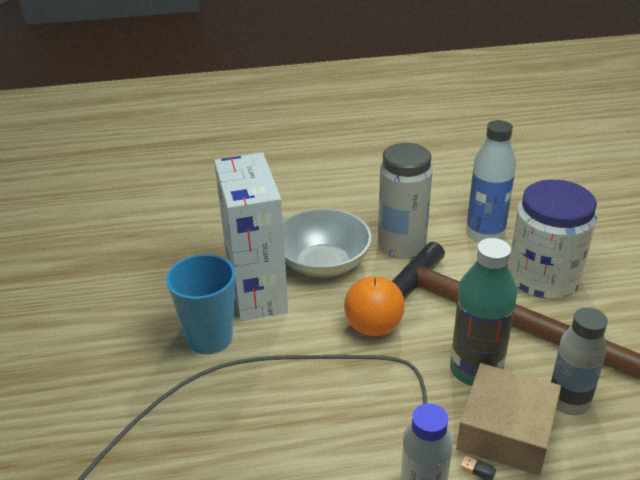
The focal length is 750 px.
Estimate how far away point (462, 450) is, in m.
0.71
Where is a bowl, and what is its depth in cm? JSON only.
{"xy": [324, 242], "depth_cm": 97.2}
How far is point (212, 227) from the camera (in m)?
1.01
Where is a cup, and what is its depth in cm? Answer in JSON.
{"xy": [207, 311], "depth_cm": 77.6}
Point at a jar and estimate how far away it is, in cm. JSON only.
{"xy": [552, 238], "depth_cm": 82.6}
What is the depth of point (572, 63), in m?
1.41
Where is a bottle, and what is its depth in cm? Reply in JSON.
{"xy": [484, 312], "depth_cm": 71.6}
